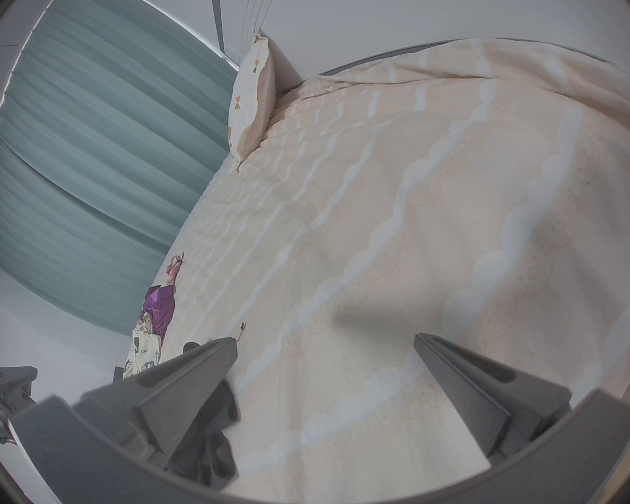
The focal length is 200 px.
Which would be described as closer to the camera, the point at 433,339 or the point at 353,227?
the point at 433,339

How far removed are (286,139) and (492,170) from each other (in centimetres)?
40.1

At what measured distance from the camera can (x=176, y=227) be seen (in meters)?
1.54

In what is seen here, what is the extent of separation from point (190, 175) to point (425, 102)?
1.71m

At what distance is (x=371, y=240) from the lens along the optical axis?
0.14 metres

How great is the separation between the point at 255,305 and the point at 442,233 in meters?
0.19

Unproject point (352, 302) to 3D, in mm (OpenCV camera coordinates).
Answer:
(26, 35, 130)

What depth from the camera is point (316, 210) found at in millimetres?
206

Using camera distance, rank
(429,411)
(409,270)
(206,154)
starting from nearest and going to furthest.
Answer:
(429,411) → (409,270) → (206,154)

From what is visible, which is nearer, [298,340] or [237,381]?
[298,340]

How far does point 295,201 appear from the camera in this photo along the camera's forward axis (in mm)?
246

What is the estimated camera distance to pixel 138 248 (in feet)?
4.74

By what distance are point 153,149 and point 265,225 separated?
1597mm

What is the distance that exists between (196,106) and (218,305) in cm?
157.0

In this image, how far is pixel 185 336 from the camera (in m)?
0.34

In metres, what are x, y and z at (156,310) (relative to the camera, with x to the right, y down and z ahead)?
(-0.469, 0.175, 0.475)

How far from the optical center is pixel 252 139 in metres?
0.54

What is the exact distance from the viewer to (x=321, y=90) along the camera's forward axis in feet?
1.29

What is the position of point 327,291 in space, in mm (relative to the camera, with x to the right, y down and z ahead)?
(10, 30, 150)

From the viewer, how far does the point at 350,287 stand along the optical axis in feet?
0.45

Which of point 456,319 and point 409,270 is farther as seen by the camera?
point 409,270

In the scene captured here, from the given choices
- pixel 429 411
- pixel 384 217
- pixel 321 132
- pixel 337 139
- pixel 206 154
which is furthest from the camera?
pixel 206 154

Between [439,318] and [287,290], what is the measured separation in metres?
0.13
